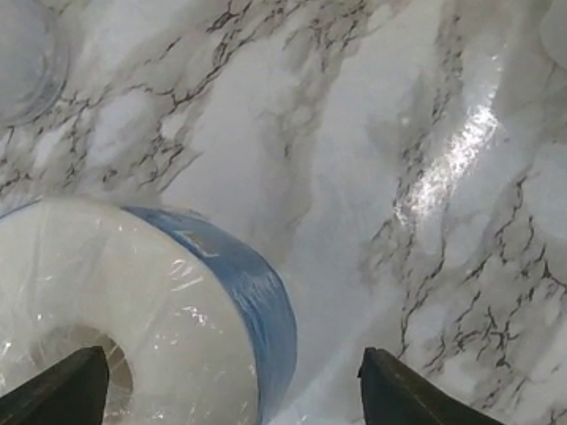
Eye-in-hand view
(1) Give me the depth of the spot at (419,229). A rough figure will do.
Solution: Estimated at 27 cm.
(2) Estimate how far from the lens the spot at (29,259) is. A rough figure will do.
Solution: It's roughly 18 cm from the lens.
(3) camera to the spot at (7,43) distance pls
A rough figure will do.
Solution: 26 cm, roughly.
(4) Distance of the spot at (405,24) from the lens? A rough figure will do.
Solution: About 28 cm from the camera.
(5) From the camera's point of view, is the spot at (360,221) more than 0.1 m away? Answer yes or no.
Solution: Yes.
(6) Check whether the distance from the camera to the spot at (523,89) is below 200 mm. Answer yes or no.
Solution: No.
